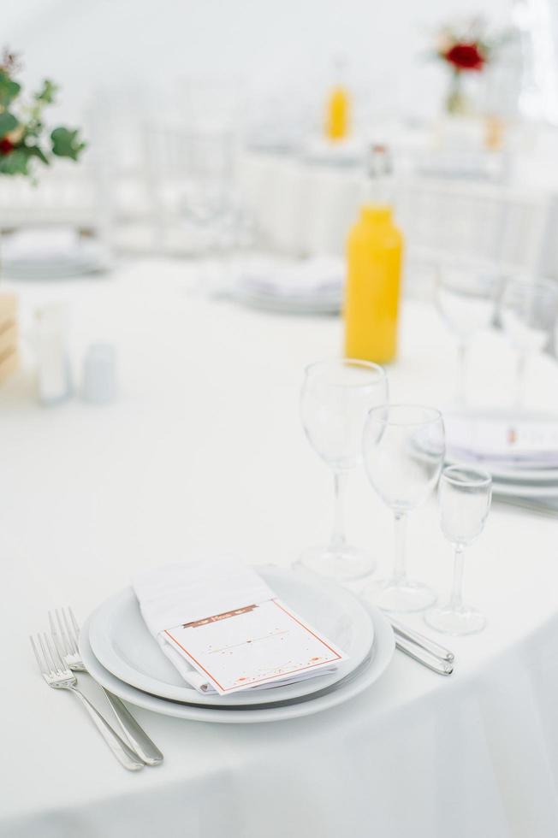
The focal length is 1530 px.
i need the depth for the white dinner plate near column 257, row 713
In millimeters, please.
1187 mm

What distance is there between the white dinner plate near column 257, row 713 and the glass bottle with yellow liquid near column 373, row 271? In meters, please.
0.907 m

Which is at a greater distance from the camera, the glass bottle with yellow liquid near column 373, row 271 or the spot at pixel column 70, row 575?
the glass bottle with yellow liquid near column 373, row 271

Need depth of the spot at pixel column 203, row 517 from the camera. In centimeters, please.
155.9 cm

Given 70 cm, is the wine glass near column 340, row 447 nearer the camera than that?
no

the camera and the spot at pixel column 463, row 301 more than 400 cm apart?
no

